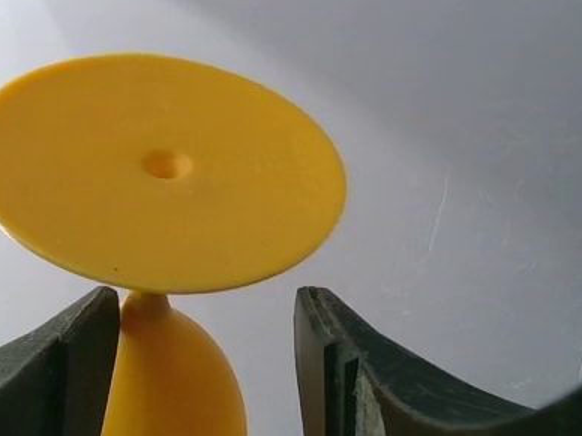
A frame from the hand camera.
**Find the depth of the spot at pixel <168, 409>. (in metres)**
about 0.15 metres

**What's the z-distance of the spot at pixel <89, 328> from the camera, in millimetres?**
about 114 millimetres

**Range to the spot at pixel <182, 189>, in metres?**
about 0.13 metres

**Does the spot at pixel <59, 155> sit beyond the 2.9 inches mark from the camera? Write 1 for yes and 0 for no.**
1

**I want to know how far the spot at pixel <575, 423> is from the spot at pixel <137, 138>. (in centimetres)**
about 11 centimetres

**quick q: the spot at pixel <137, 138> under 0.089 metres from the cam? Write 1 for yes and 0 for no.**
0

